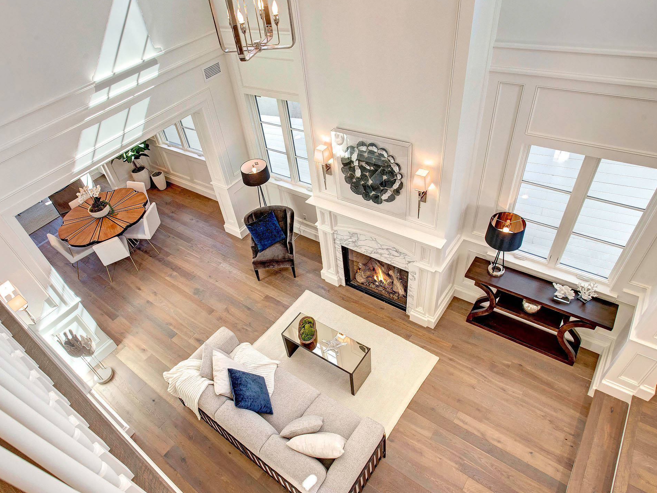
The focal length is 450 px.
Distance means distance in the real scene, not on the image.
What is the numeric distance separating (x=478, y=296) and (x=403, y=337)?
3.31 feet

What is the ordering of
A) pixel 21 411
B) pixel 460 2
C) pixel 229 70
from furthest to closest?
pixel 229 70, pixel 460 2, pixel 21 411

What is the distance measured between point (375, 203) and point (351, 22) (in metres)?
1.74

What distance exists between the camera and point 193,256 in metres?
6.66

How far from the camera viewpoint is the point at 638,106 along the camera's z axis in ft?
11.1

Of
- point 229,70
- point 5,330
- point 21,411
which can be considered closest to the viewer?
point 21,411

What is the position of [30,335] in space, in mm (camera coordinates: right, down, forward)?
(-1283, 383, 1854)

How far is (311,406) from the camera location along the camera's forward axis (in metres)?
4.19

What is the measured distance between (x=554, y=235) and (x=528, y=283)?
0.56m

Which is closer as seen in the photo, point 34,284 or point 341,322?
point 34,284

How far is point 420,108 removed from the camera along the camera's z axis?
12.5 ft

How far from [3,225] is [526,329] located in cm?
546

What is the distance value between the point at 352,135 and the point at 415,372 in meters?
2.58

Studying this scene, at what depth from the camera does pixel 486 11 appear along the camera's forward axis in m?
3.38

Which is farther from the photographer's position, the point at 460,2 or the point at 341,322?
the point at 341,322

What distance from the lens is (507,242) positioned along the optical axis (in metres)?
4.29

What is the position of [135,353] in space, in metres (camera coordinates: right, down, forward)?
(-2.36, 1.31, 5.33)

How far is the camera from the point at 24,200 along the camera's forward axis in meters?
4.13

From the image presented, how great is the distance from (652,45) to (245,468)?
4670mm

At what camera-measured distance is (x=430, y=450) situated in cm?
428

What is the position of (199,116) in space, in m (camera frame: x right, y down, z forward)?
(-1.69, -1.69, 5.73)

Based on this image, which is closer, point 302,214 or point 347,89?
point 347,89

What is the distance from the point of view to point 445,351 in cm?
508
